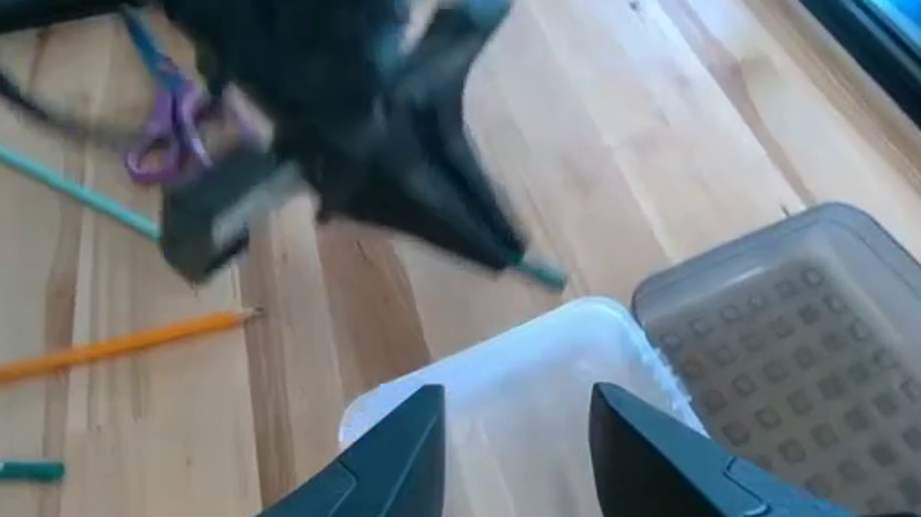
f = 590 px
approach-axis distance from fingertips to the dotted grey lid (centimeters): 14.2
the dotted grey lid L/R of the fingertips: right
